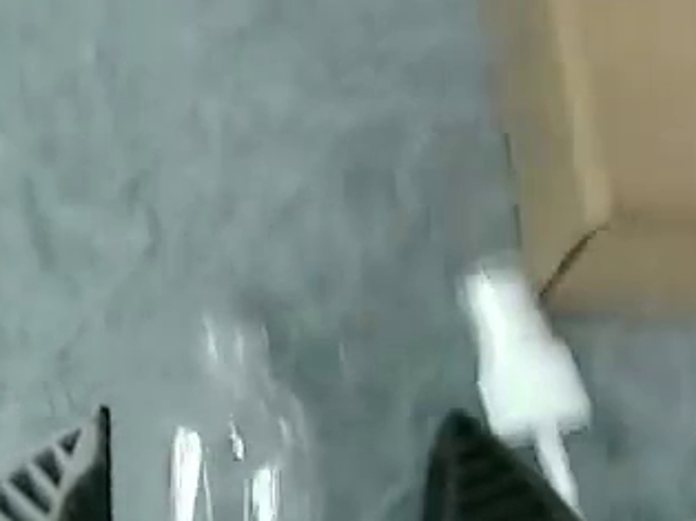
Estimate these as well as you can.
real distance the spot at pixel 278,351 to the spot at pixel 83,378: 4.7 cm
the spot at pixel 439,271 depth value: 24.7 cm
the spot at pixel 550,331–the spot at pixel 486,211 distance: 3.7 cm
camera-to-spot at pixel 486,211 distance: 25.4 cm
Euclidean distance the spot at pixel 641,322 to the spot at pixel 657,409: 2.1 cm
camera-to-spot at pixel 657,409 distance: 23.7 cm
